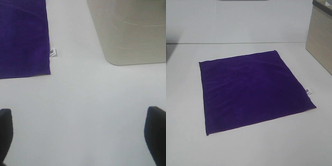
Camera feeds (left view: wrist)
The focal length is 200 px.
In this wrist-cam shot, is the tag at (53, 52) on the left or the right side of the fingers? In this image, the tag at (53, 52) sits on the gripper's left.
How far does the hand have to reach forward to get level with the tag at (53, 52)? Depth-wise, along the approach, the tag at (53, 52) lies in front of the fingers by 14.2 in.
